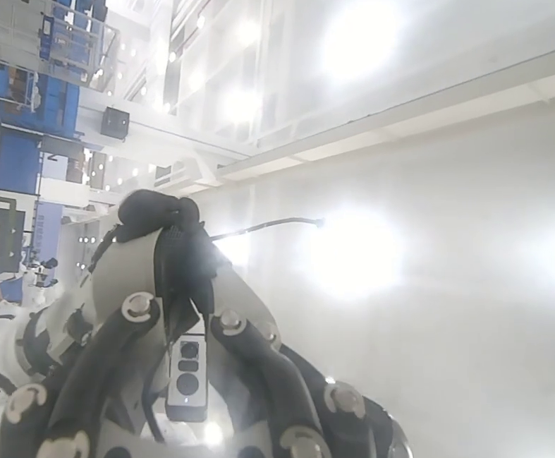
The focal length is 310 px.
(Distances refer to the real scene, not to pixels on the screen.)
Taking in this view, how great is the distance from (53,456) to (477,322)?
8.836ft

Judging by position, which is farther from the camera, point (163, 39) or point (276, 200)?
point (163, 39)

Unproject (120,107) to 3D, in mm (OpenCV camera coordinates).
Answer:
(-2467, -1911, 4522)

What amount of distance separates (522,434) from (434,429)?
491 millimetres

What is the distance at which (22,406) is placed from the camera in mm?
60

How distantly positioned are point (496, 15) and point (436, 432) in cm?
274.0

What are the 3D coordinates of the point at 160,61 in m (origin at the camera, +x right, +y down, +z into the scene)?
(-2.319, -3.256, 5.848)

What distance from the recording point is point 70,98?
419.7 centimetres

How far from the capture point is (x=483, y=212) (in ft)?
8.005

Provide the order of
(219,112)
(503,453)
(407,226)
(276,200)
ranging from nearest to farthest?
1. (503,453)
2. (407,226)
3. (276,200)
4. (219,112)

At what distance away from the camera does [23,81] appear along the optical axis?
3.865m

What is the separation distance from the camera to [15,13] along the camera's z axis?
3.480 metres

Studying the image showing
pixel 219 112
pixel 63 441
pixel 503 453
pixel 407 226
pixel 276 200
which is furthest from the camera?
pixel 219 112

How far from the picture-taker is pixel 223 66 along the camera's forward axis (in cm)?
522.0

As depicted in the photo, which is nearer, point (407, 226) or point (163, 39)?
point (407, 226)

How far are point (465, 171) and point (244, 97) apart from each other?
309.3 centimetres

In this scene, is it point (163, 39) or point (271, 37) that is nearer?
point (271, 37)

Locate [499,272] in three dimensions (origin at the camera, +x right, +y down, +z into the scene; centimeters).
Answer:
(124.5, 26.8, 231.2)

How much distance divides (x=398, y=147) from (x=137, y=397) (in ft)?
10.195

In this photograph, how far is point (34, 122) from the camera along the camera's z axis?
401.7cm

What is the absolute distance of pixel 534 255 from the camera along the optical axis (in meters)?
2.197

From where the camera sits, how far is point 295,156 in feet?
10.979

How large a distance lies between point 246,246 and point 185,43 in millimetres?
4377
